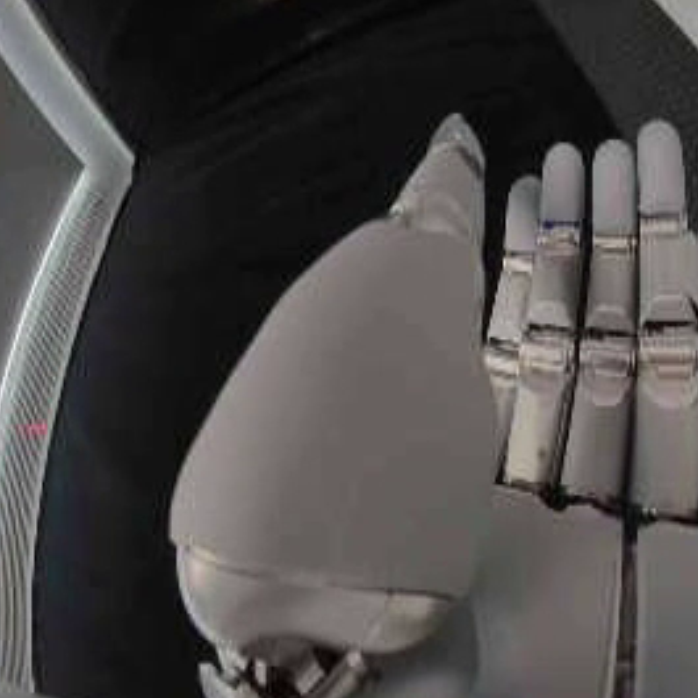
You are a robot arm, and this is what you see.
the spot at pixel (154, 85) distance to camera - 1.4 metres
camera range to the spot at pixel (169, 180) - 1.4 metres
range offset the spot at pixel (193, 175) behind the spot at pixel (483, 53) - 0.4 metres
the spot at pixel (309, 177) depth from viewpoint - 1.1 metres
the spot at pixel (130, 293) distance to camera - 1.2 metres
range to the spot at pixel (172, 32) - 1.2 metres
